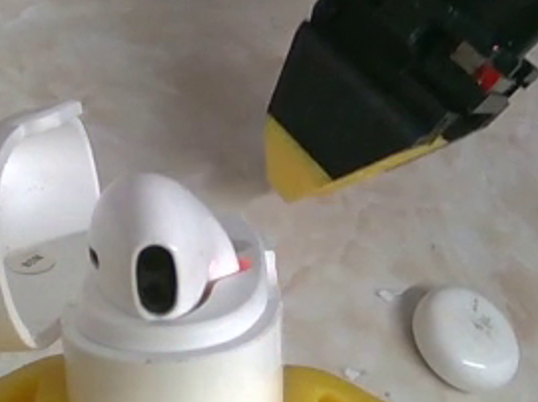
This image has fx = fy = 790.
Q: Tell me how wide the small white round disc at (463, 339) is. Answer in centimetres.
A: 4.7
